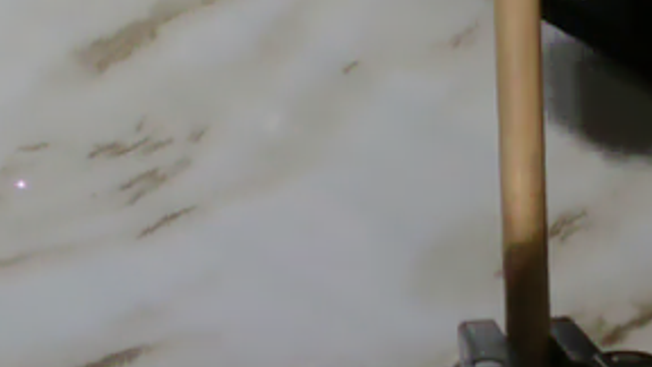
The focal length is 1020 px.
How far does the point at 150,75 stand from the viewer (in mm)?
413

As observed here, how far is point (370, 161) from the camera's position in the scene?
408 mm

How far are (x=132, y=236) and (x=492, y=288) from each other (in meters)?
0.153

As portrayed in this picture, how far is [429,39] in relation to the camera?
15.18 inches

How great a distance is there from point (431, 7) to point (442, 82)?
1.16 inches

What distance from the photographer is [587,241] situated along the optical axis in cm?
40.3

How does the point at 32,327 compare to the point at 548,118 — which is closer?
the point at 548,118

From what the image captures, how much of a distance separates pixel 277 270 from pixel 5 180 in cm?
12.3

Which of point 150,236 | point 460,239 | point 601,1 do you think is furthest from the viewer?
point 150,236

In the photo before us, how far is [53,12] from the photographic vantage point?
16.17 inches

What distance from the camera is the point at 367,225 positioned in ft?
1.372

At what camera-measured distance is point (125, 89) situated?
0.417 meters

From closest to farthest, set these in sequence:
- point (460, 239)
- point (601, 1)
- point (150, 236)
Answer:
point (601, 1)
point (460, 239)
point (150, 236)

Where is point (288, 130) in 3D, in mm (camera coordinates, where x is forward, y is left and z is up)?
(410, 15, 21)

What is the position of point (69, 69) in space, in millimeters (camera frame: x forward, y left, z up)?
(418, 105, 47)

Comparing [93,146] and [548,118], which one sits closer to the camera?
[548,118]

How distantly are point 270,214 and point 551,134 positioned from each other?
11.9 centimetres

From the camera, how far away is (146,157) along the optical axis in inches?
16.79

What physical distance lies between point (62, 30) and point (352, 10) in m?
0.119

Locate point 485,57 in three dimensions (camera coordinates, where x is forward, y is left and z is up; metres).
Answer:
(0.384, -0.060, 0.048)

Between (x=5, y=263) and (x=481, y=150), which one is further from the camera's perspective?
(x=5, y=263)

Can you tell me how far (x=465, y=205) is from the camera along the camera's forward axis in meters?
0.407

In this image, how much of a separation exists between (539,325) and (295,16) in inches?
9.71
